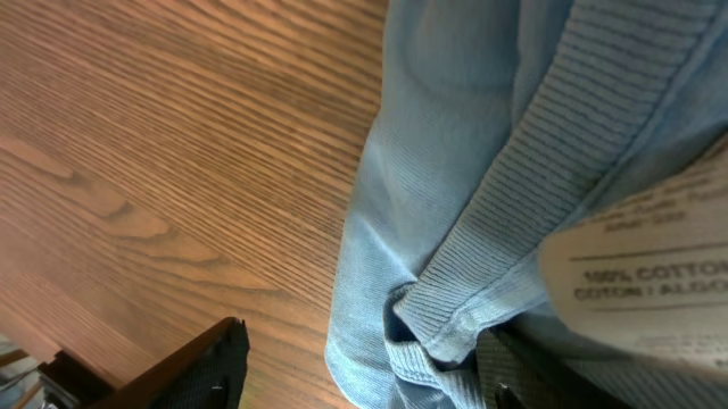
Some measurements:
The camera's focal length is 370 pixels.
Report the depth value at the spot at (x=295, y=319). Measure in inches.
6.6 inches
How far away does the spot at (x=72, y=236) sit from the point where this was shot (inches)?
8.9 inches
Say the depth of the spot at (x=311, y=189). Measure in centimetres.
13.6 centimetres
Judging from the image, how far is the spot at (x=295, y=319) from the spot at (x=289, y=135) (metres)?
0.086 metres
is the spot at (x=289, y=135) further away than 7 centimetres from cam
Yes
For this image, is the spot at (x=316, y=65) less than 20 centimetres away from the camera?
Yes
